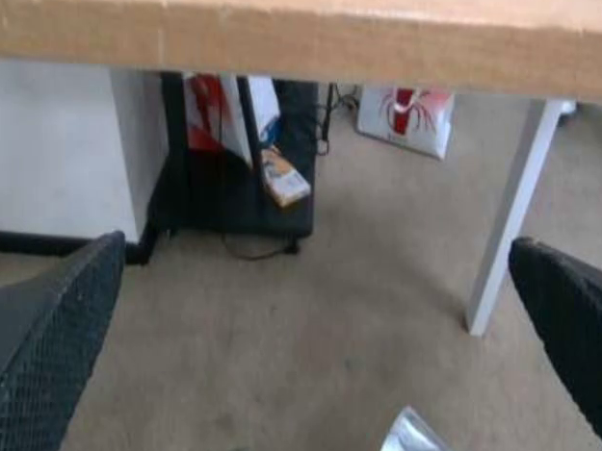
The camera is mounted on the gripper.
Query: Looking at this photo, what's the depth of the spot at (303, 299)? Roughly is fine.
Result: 111 centimeters
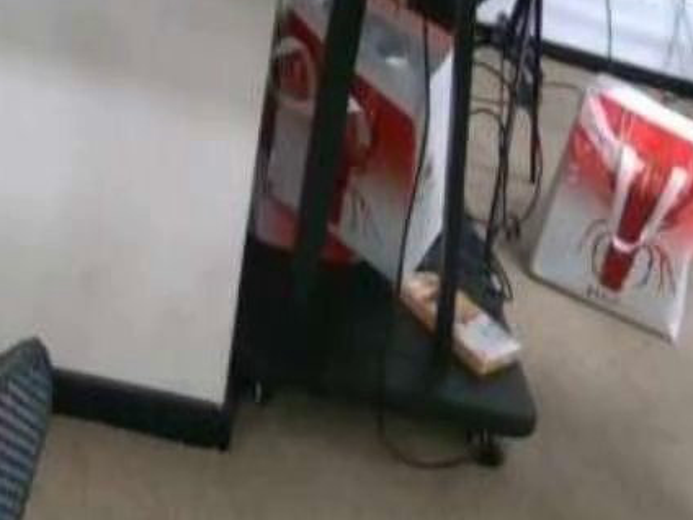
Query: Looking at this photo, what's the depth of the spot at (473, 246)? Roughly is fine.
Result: 139 centimeters
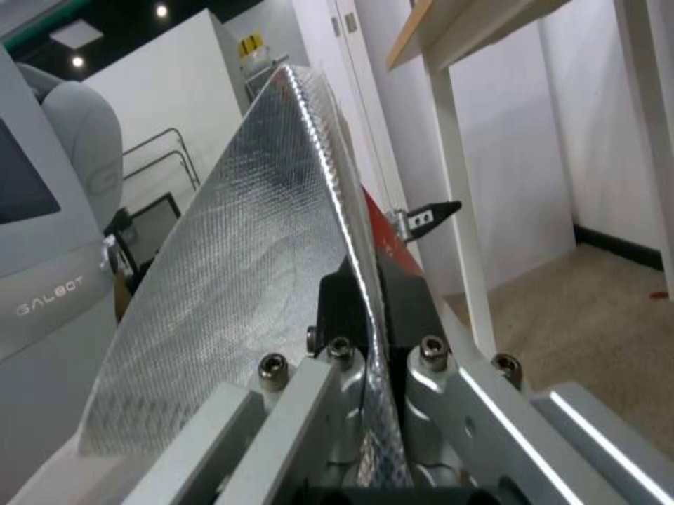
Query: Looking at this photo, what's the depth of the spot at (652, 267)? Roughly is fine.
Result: 105 centimeters
